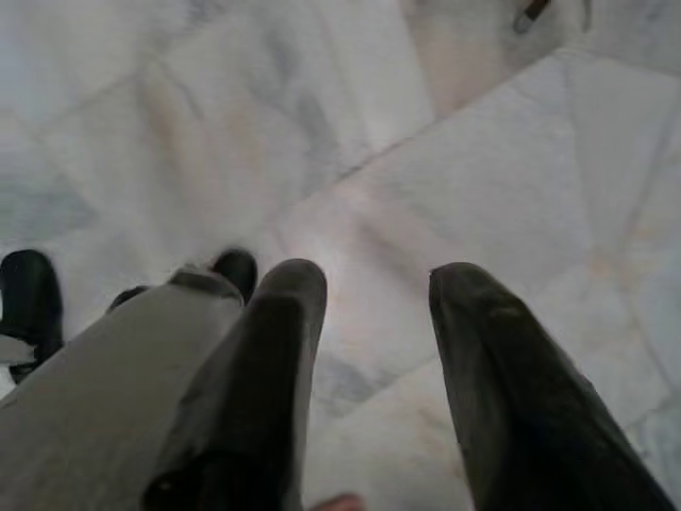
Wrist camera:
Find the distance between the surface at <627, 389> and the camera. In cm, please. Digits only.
77.5
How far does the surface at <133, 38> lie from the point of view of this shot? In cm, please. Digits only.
60.2
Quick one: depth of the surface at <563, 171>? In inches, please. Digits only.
27.3
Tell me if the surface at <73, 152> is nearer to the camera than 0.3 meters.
No
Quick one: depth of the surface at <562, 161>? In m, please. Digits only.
0.691
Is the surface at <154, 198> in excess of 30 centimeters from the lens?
Yes
